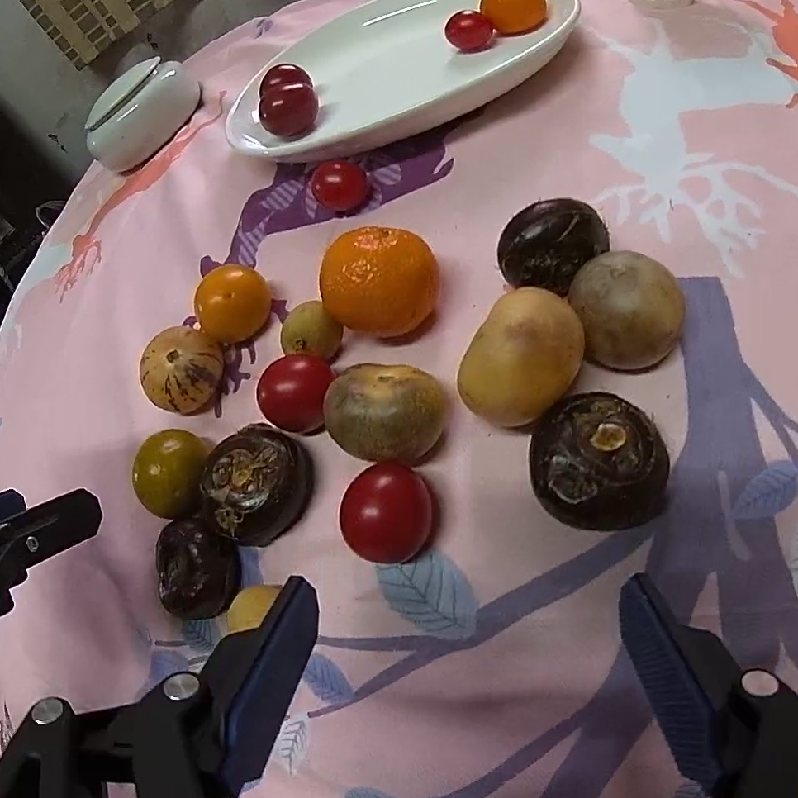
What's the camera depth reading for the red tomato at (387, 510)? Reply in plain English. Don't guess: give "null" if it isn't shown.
Roughly 6 inches.
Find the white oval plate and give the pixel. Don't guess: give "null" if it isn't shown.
(395, 69)
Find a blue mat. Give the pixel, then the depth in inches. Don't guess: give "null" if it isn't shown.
null
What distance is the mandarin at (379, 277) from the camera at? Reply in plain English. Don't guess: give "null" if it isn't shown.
7 inches or so.
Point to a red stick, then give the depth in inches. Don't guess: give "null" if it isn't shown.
null
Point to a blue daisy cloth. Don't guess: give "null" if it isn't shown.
null
